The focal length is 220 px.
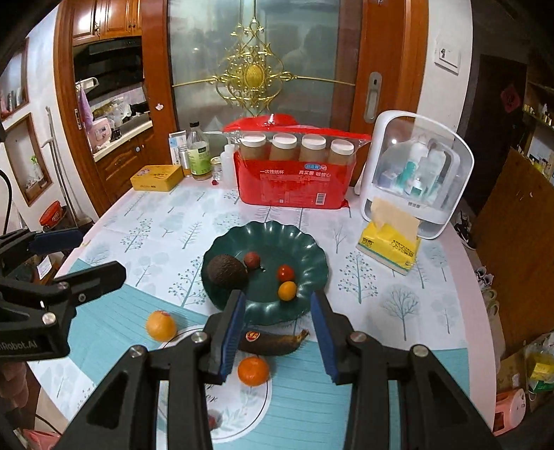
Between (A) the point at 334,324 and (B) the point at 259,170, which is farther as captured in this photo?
(B) the point at 259,170

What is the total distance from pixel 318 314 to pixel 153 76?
2.774ft

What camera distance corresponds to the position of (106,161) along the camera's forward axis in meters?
1.081

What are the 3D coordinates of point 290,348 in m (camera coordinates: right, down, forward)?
(0.019, 0.175, 0.270)

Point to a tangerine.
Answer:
[252,370]

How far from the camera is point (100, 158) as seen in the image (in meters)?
1.013

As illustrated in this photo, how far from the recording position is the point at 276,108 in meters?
0.594

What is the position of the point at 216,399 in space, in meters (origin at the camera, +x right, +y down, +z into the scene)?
(-0.090, 0.254, 0.230)

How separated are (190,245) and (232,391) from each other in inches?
12.71

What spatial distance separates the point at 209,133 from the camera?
55.4 centimetres

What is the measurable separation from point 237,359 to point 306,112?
661 mm

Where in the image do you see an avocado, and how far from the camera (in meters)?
(226, 271), 0.348 meters

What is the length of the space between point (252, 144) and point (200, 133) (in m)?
0.261

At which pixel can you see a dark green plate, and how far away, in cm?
(312,251), 43.1 cm

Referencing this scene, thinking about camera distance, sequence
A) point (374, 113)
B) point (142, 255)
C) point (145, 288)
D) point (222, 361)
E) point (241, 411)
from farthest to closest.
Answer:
point (374, 113), point (142, 255), point (145, 288), point (241, 411), point (222, 361)

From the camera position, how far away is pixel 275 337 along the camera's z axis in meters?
0.283

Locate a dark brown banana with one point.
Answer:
[272, 343]

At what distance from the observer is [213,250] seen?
0.423 metres

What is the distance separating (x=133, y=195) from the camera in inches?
24.62

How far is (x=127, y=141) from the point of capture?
123.9 cm

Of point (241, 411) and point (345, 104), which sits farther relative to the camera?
point (345, 104)
